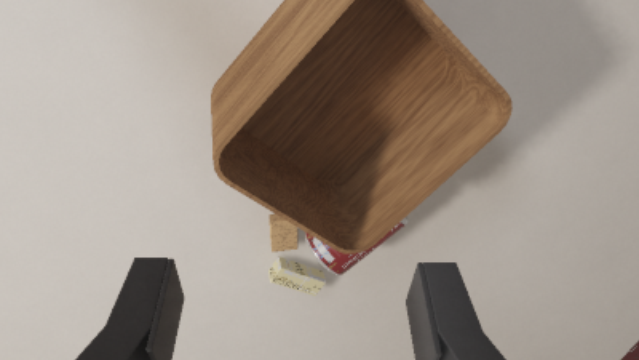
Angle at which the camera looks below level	54°
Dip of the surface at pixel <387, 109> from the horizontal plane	0°
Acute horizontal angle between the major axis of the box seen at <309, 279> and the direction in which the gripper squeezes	31°
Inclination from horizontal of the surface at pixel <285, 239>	0°
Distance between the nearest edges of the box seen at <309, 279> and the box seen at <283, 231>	2.2 centimetres
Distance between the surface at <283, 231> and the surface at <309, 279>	8.9 centimetres
